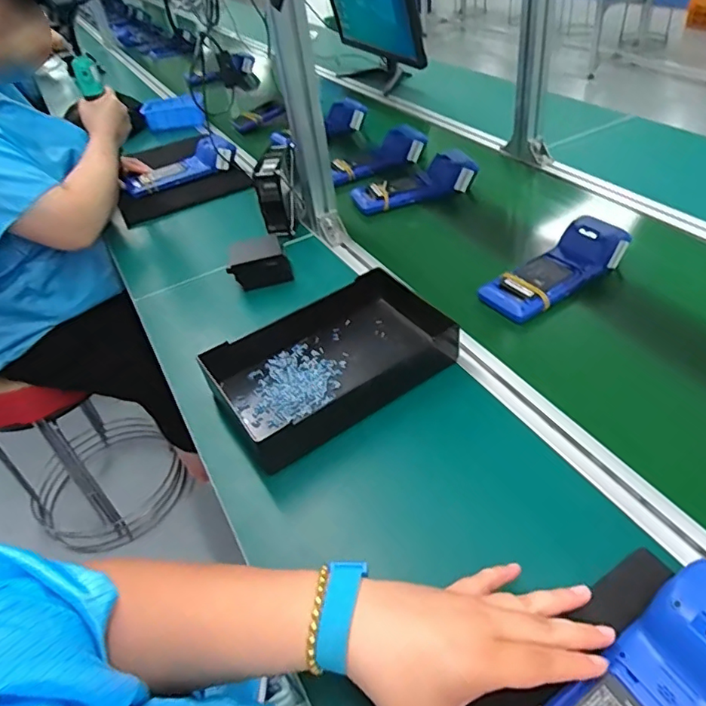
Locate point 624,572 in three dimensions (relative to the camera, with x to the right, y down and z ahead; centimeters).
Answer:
(21.3, 17.1, 41.9)

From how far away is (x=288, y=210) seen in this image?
34.69 inches

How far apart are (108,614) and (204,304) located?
50.6 centimetres

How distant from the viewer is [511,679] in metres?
0.333

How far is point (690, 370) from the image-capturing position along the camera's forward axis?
1.247 metres

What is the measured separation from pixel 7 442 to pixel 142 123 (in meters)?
0.794

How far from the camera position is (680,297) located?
1.222m

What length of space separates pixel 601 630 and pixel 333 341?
41.6cm

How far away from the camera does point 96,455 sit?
1.561 meters

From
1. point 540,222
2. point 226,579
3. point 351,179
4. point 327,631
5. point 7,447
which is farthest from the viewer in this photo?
point 7,447

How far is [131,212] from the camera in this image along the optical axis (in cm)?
101.5

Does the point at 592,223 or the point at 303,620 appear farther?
the point at 592,223

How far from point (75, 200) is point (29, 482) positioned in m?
0.791

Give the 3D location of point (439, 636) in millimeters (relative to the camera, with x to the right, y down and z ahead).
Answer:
(55, 176, 344)

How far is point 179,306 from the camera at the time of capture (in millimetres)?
795

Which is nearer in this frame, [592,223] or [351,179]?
[592,223]

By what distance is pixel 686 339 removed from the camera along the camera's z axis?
1.235 meters

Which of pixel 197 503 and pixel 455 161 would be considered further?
pixel 197 503

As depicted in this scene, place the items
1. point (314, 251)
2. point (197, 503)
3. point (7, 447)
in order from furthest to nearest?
1. point (197, 503)
2. point (7, 447)
3. point (314, 251)

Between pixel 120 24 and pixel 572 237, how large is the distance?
7.867 ft

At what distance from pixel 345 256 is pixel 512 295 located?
0.971 feet

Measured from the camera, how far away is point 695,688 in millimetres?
339

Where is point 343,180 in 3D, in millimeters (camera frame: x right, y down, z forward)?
(-16, -331, 1029)
